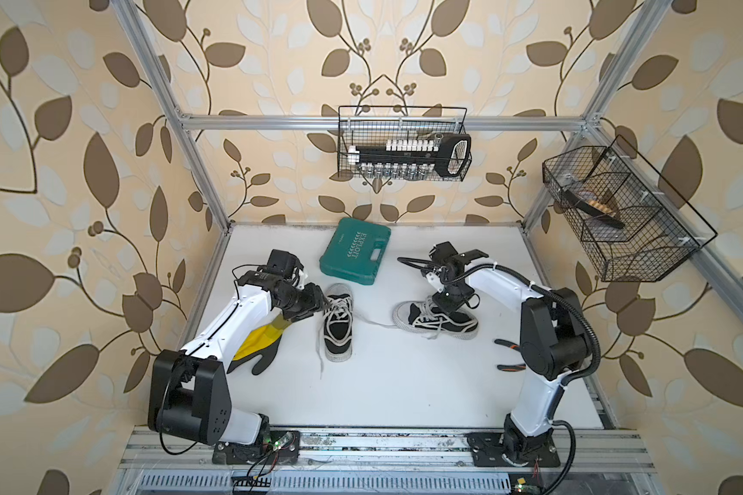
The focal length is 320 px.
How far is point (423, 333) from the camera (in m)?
0.929
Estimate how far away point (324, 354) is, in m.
0.900
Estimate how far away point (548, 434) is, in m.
0.649
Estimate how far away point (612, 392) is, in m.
0.860
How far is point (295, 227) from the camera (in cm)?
122.7
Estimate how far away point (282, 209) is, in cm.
120.4
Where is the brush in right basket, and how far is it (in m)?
(587, 202), 0.762 m
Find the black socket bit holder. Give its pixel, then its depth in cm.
(447, 155), 85.6 cm
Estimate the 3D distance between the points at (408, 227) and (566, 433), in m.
0.779
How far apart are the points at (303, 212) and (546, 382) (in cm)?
94.8
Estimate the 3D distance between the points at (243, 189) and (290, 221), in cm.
20.9
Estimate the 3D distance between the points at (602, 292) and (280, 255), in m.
0.890
